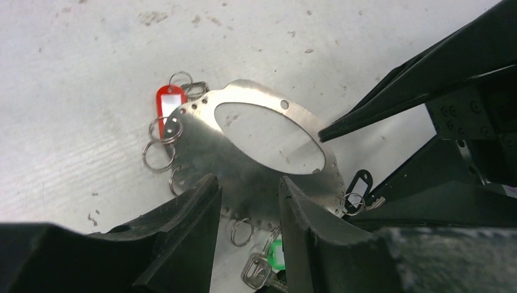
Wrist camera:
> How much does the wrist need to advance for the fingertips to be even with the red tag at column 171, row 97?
74 millimetres
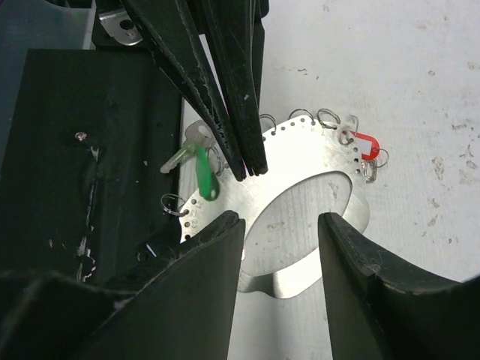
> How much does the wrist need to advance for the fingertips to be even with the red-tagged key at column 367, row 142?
130 millimetres
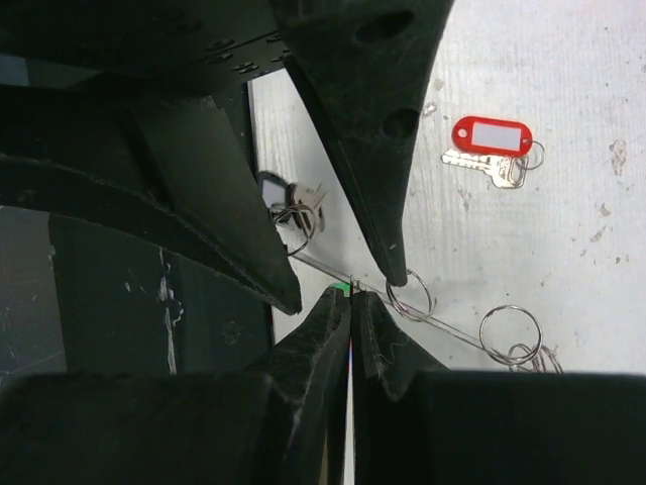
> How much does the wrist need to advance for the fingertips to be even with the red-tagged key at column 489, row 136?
142 millimetres
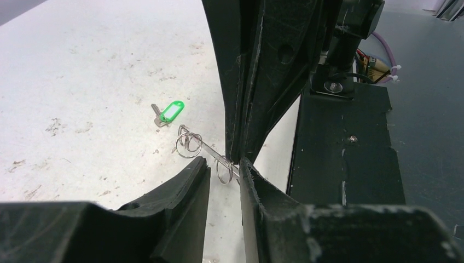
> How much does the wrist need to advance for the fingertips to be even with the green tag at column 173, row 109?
183 millimetres
